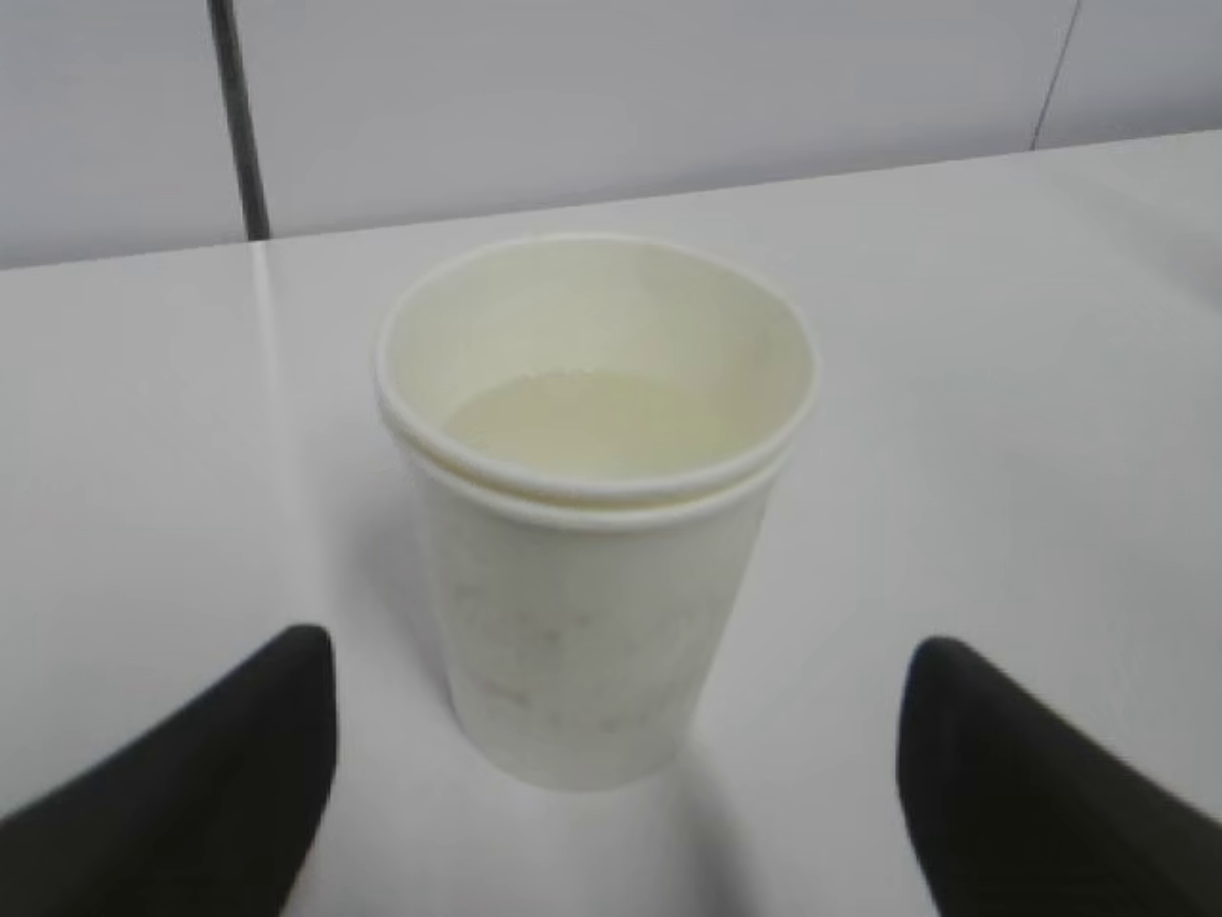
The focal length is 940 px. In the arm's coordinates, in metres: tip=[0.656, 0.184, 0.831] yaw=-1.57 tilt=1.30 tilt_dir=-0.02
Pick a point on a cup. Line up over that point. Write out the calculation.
Cup: at (596, 554)
Spot straight below the gripper: (587, 907)
Offset right in the picture ≈ -0.005 m
Offset up in the picture ≈ 0.013 m
Picture right, in the arm's axes = (cos(yaw), sin(yaw)) = (cos(-1.57), sin(-1.57)) = (0.001, -1.000)
Picture up, in the arm's axes = (-sin(yaw), cos(yaw)) = (1.000, 0.001)
Move = offset right * picture right + offset up * picture up = -0.005 * (0.001, -1.000) + 0.013 * (1.000, 0.001) = (0.013, 0.005) m
New position = tip + move = (0.656, 0.184) + (0.013, 0.005) = (0.669, 0.189) m
Length of the move = sqrt(0.013^2 + 0.005^2) = 0.014 m
Already lined up (within 0.02 m)? 0.014 < 0.02, so yes
